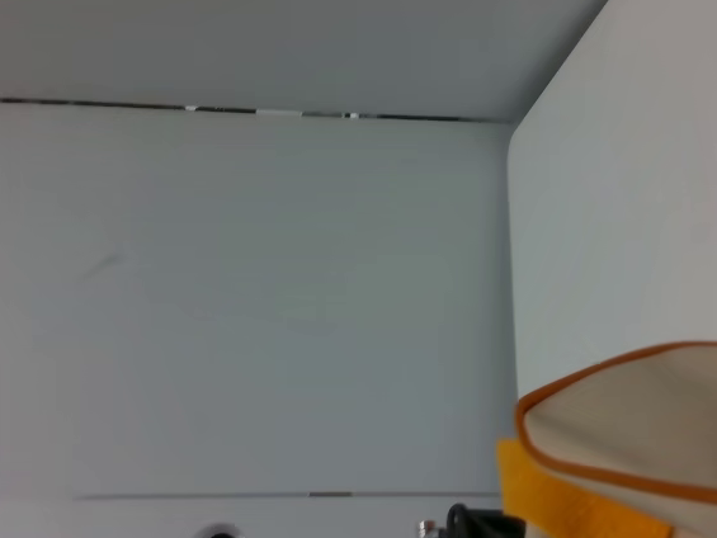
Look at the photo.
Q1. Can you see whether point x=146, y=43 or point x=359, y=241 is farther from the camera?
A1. point x=359, y=241

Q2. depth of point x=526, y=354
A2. 0.841 m

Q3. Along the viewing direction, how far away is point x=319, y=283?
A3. 0.890 m

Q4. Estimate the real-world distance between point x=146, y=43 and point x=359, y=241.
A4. 0.316 m

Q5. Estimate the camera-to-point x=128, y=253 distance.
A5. 0.874 m

